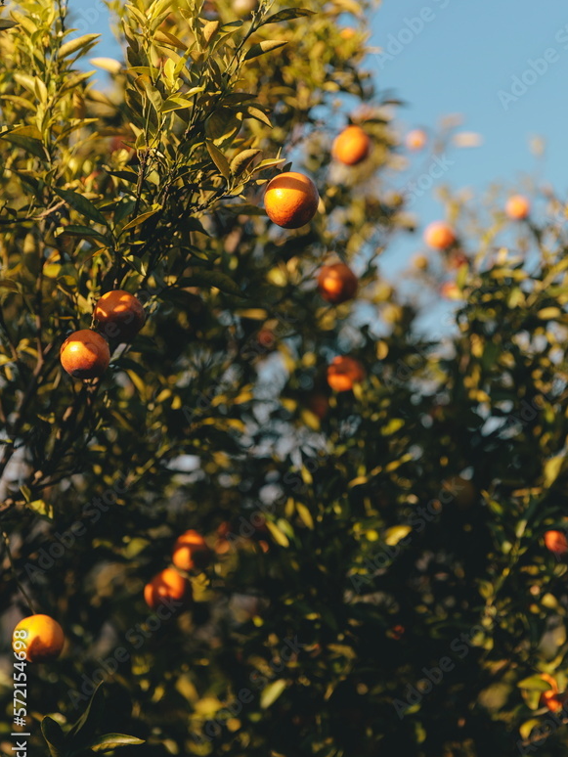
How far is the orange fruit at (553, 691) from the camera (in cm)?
206.2
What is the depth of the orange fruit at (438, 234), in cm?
396.5
